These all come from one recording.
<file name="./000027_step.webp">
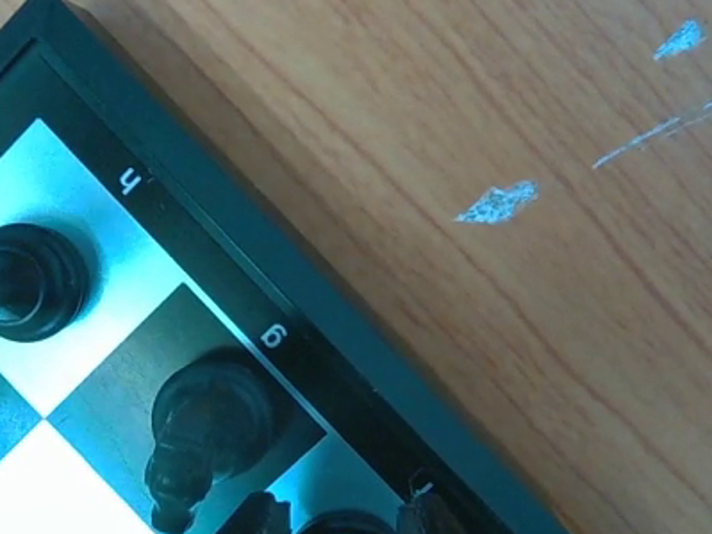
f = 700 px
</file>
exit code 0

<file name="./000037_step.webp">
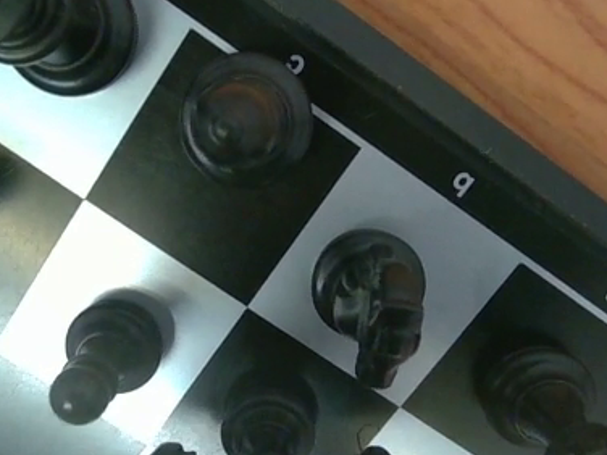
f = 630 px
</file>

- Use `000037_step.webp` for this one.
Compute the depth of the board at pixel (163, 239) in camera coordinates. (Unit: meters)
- The distance from the camera to the board at pixel (163, 239) is 0.101 m.
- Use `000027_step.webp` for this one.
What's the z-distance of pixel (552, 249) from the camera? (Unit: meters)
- Relative to the camera, pixel (552, 249) sits at a depth of 0.117 m.
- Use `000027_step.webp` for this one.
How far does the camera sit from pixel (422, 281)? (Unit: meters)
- Pixel (422, 281) sits 0.118 m from the camera.
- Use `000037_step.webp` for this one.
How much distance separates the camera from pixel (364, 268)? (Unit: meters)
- The photo places pixel (364, 268) at a depth of 0.088 m.
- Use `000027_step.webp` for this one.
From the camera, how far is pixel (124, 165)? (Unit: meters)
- Pixel (124, 165) appears at a camera distance of 0.103 m.
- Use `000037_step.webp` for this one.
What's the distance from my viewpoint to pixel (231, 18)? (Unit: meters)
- The camera is separated from pixel (231, 18) by 0.094 m.
